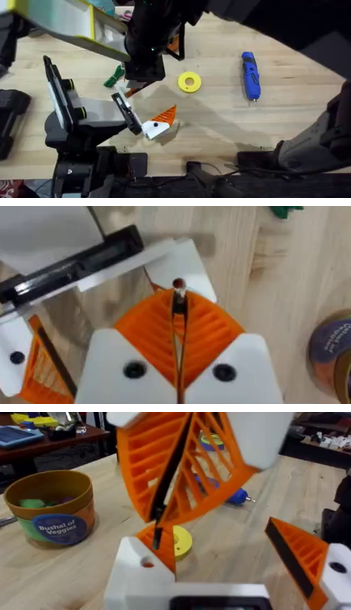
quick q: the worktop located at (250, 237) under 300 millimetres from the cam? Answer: no
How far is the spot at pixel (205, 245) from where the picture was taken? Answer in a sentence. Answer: The scene depth at the spot at pixel (205, 245) is 406 millimetres.
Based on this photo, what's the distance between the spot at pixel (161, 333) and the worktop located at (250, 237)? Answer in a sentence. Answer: The real-world distance between the spot at pixel (161, 333) and the worktop located at (250, 237) is approximately 311 millimetres.
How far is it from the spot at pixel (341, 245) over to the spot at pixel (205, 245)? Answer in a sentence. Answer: The actual distance between the spot at pixel (341, 245) and the spot at pixel (205, 245) is close to 198 millimetres.
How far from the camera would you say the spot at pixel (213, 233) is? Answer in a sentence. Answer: The spot at pixel (213, 233) lies at roughly 404 millimetres from the camera.
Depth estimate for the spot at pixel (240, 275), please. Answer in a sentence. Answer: Along the camera's viewing axis, the spot at pixel (240, 275) is 421 millimetres out.
